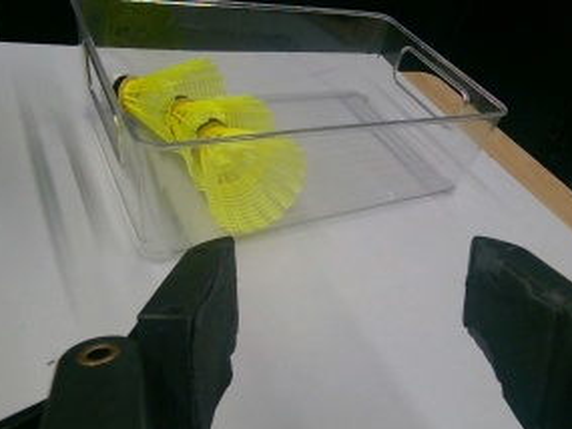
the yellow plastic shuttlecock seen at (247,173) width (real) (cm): 4.4
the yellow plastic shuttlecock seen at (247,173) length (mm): 82
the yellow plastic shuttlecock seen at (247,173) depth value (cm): 22.5
